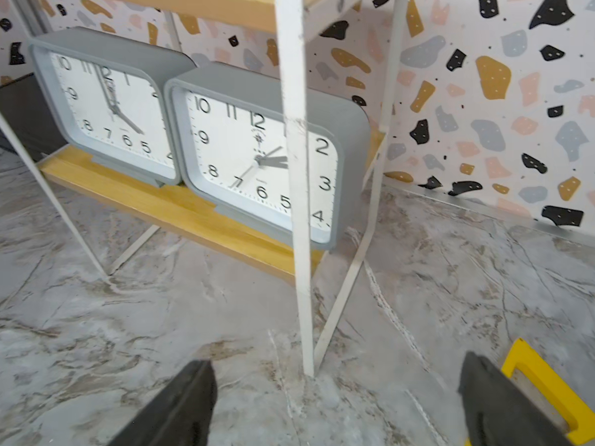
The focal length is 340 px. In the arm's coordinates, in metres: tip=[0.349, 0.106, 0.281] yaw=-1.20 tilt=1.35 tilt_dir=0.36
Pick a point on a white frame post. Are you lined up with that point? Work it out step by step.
White frame post: pixel (294, 16)
Spot straight below the gripper: below the image
Gap right in the image ~ -0.022 m
Gap up in the image ~ 0.095 m
Image right, in the arm's axes = (cos(yaw), sin(yaw)) = (cos(-1.20), sin(-1.20)) = (0.362, -0.932)
Image up, in the arm's axes = (-sin(yaw), cos(yaw)) = (0.932, 0.362)
Move = gap right * image right + gap up * image up = -0.022 * (0.362, -0.932) + 0.095 * (0.932, 0.362) = (0.081, 0.055) m
Goal = tip + move = (0.349, 0.106) + (0.081, 0.055) = (0.430, 0.161) m
Length of the move = sqrt(0.081**2 + 0.055**2) = 0.098 m
Lined up (within 0.02 m)? 0.098 >= 0.02, so no
